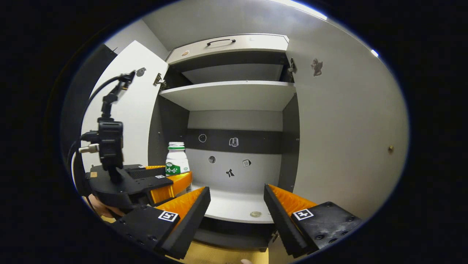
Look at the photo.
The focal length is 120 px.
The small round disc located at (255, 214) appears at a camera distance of 28.7cm.
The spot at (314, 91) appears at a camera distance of 16.6cm.
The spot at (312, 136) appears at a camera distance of 18.5cm.
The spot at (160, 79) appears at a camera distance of 33.0cm.
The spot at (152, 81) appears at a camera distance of 30.0cm.
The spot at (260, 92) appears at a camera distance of 35.1cm.
